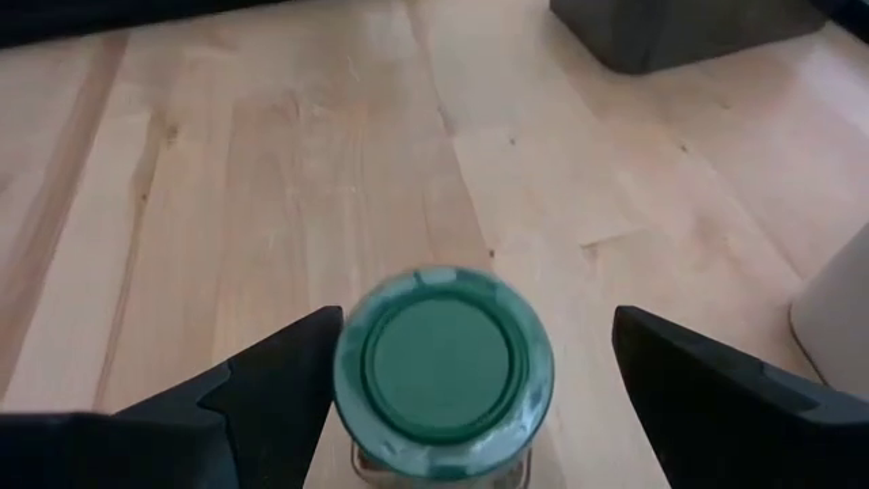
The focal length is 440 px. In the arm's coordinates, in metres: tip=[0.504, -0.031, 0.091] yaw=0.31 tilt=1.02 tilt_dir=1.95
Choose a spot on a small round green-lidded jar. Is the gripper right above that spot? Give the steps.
Small round green-lidded jar: at (444, 367)
Where the gripper would land: (480, 319)
Error right in the image ≈ -0.008 m
Error up in the image ≈ -0.017 m
Image right, in the arm's axes = (cos(yaw), sin(yaw)) = (cos(0.31), sin(0.31)) = (0.952, 0.305)
Image up, in the arm's axes = (-sin(yaw), cos(yaw)) = (-0.305, 0.952)
Move = error right × image right + error up × image up = -0.008 × (0.952, 0.305) + (-0.017) × (-0.305, 0.952) = (-0.002, -0.019) m
New position = tip + move = (0.504, -0.031) + (-0.002, -0.019) = (0.502, -0.050) m
Distance to move = √((-0.002)² + (-0.019)²) = 0.019 m
Lined up (within 0.02 m)? 0.019 < 0.02, so yes
